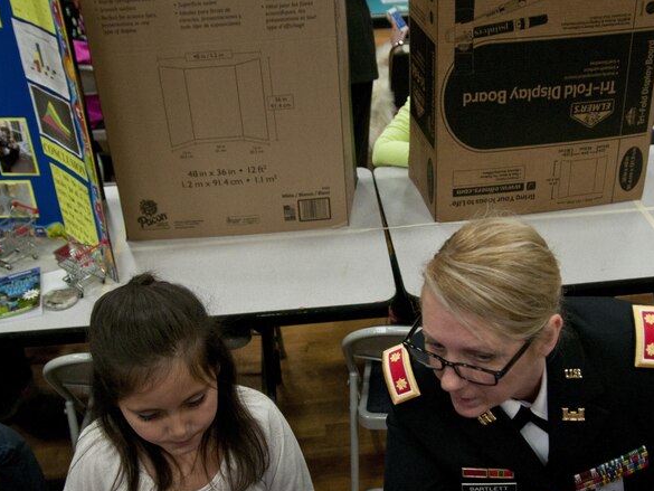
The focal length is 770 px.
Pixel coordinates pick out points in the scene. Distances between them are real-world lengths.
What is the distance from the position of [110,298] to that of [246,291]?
83 centimetres

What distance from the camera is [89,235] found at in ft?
6.97

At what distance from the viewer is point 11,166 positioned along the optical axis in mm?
2308

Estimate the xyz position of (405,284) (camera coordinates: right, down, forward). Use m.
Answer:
(0.21, 0.10, 2.04)

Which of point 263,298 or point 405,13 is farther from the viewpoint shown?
point 405,13

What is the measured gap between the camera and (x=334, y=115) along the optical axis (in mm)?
2095

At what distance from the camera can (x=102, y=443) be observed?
4.13ft

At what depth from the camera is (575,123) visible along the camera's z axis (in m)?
2.14

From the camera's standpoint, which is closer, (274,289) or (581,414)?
(581,414)

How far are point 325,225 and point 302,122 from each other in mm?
350

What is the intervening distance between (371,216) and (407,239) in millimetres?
196

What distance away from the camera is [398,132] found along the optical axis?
274 cm

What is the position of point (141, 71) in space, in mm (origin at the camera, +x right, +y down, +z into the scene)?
(-463, -436, 1995)

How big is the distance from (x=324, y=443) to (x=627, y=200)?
49.5 inches

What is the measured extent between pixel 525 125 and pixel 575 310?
3.40 feet

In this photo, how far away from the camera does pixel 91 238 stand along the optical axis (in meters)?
2.13

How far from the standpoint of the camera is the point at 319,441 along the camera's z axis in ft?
8.53

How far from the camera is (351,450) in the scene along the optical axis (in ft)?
7.49

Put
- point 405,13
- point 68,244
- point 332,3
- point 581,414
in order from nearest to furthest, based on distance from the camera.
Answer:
point 581,414, point 332,3, point 68,244, point 405,13

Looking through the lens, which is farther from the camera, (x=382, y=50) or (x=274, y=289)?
(x=382, y=50)

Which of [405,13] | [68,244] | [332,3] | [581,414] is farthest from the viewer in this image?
[405,13]

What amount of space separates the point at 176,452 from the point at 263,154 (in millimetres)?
1052

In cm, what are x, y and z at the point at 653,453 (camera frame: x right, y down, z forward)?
(53, 34, 122)
